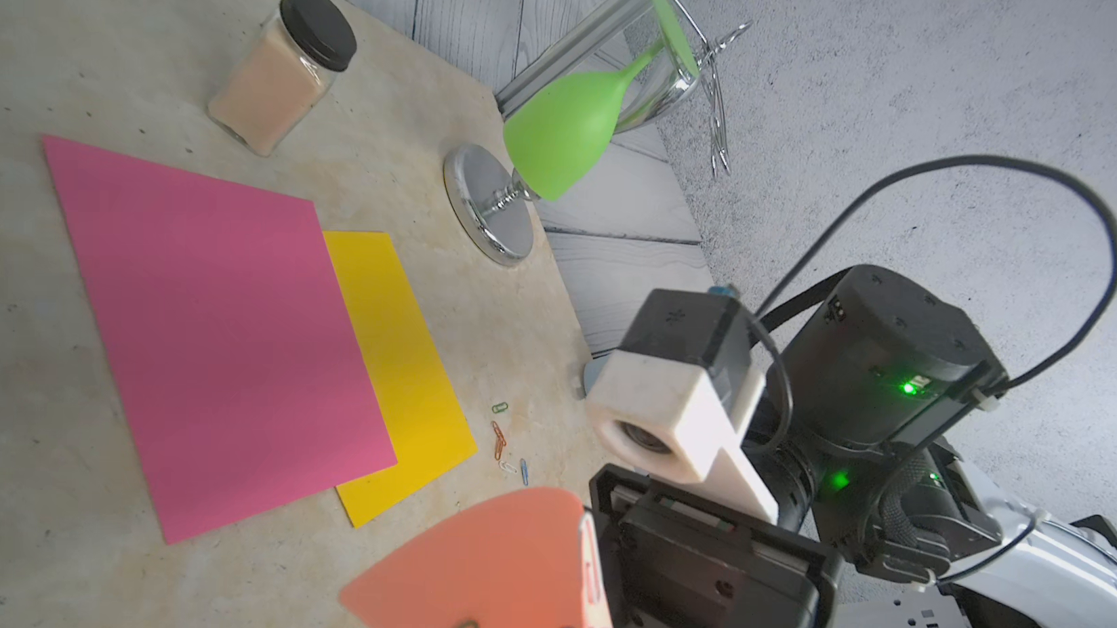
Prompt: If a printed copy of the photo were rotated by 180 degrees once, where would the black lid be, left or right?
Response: right

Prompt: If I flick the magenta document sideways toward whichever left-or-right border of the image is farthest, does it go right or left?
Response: right

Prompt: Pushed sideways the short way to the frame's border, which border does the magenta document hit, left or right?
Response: left

